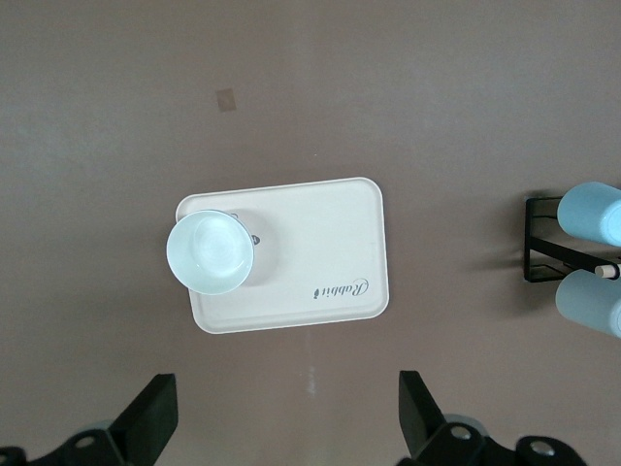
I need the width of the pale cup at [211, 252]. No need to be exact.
Approx. 12 cm
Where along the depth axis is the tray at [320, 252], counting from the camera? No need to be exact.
Approx. 58 cm
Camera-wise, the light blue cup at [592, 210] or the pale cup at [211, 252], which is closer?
The light blue cup
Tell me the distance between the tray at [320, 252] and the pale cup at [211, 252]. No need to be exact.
Approx. 16 cm
